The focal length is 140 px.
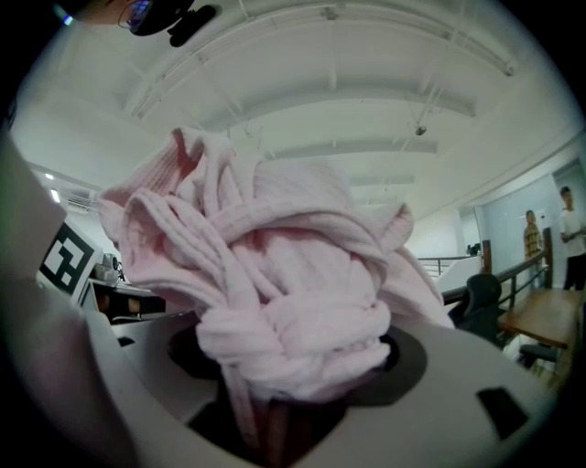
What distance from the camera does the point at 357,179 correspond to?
3.80 m

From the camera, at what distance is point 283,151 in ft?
9.39

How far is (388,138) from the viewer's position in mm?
2310

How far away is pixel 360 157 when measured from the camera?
2.95 meters

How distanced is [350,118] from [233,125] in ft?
6.78

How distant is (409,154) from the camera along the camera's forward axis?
8.401 feet

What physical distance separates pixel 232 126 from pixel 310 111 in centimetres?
134.8

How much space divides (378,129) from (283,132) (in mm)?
1921

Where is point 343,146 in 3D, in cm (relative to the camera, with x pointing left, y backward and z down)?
(-108.1, -272.9, -198.3)

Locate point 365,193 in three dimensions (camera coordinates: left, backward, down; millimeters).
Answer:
(-2423, -4396, -1417)

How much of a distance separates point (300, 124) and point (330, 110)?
0.60 metres

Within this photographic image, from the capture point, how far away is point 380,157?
2865mm

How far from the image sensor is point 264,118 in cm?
192.8

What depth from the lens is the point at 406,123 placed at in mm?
1828

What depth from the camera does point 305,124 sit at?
7.047 feet

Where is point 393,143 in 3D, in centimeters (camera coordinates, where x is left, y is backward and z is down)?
(-222.6, -243.6, -206.9)
